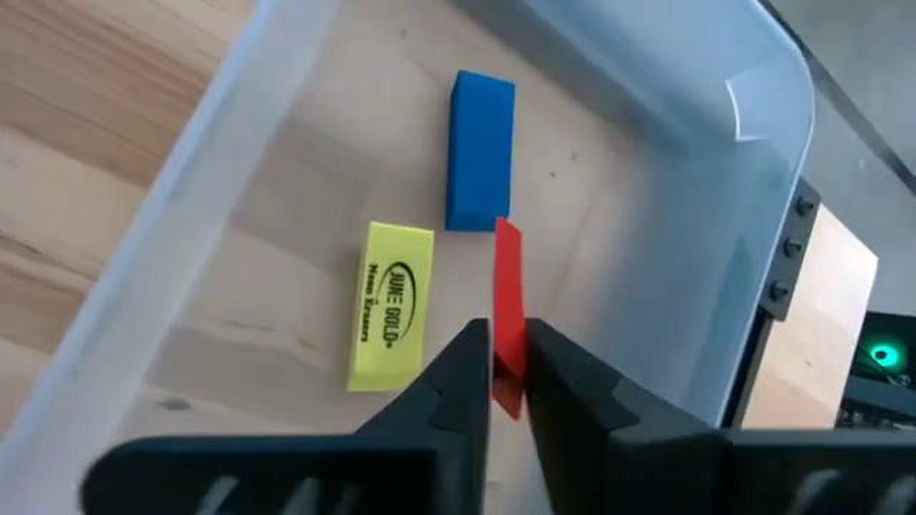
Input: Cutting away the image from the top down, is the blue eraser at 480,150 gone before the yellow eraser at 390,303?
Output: yes
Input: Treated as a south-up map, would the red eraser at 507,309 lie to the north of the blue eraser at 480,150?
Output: yes
